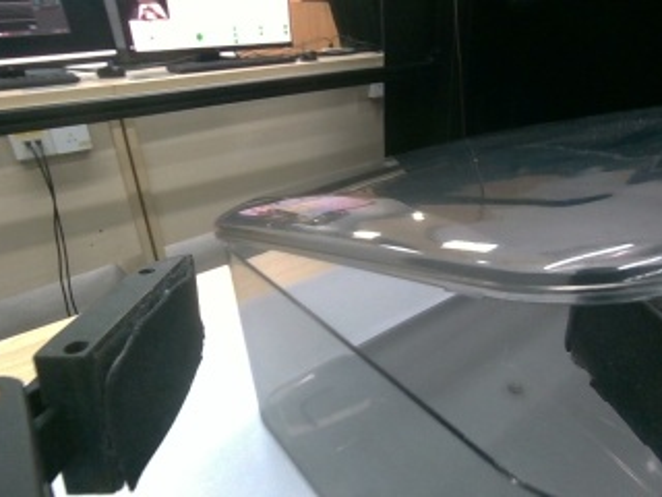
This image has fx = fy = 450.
Of the spot at (332, 448) and the spot at (164, 56), the one nearer the lens is the spot at (332, 448).
Relative to the camera, the spot at (402, 125) sits at a depth of 1351 mm.
The camera sees the spot at (265, 377) at a depth of 189 mm.
The depth at the spot at (594, 398) is 220 mm.
The camera's distance to the spot at (617, 42) comes out to 1066 mm.
